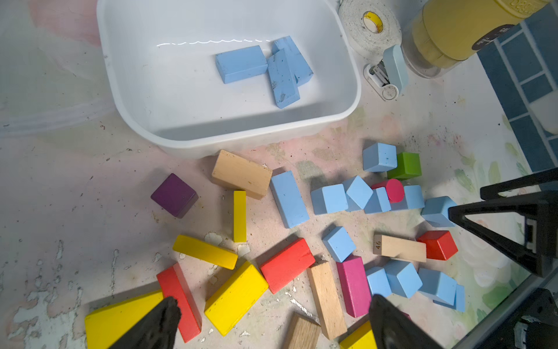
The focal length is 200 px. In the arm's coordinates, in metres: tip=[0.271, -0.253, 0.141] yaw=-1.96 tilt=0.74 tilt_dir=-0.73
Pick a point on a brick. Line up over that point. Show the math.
Brick: at (287, 199)
Spot straight below the gripper: (241, 263)
Error right in the image ≈ 0.052 m
Error up in the image ≈ 0.063 m
Image right, in the arm's axes = (cos(yaw), sin(yaw)) = (cos(-1.96), sin(-1.96)) = (-0.379, -0.925)
Image up, in the arm's axes = (-sin(yaw), cos(yaw)) = (0.925, -0.379)
Move = error right · image right + error up · image up = 0.052 · (-0.379, -0.925) + 0.063 · (0.925, -0.379) = (0.039, -0.072) m
Goal = tip + move = (0.271, -0.253) + (0.039, -0.072) = (0.310, -0.325) m
Distance to move = √(0.039² + (-0.072)²) = 0.082 m
Lined up to begin with (within 0.02 m)? 0.082 ≥ 0.02, so no
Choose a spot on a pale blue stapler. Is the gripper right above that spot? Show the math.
Pale blue stapler: at (389, 72)
Spot straight below the gripper: (241, 263)
Error right in the image ≈ 0.209 m
Error up in the image ≈ 0.246 m
Image right, in the arm's axes = (cos(yaw), sin(yaw)) = (cos(-1.96), sin(-1.96)) = (-0.379, -0.925)
Image up, in the arm's axes = (-sin(yaw), cos(yaw)) = (0.925, -0.379)
Move = error right · image right + error up · image up = 0.209 · (-0.379, -0.925) + 0.246 · (0.925, -0.379) = (0.148, -0.287) m
Goal = tip + move = (0.271, -0.253) + (0.148, -0.287) = (0.419, -0.540) m
Distance to move = √(0.148² + (-0.287)²) = 0.323 m
Lined up (within 0.02 m)? 0.323 ≥ 0.02, so no
